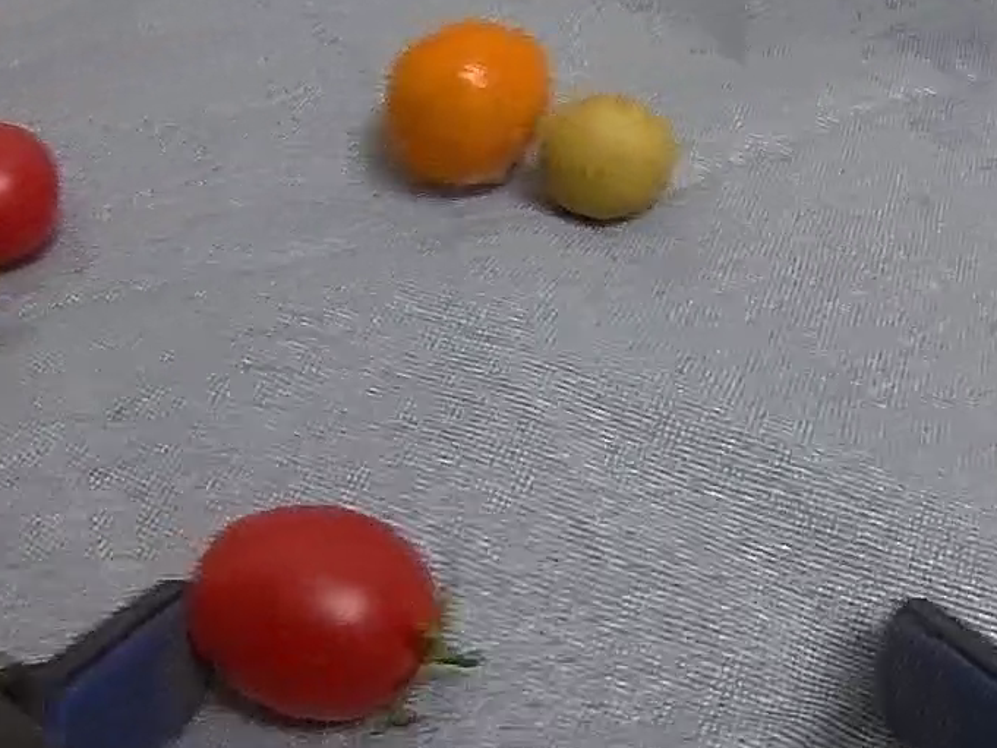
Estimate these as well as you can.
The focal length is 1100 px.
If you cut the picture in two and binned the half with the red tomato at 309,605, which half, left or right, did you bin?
left
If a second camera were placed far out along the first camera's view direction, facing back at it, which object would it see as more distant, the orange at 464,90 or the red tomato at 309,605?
the red tomato
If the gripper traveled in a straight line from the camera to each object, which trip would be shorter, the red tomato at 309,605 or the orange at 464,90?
the red tomato
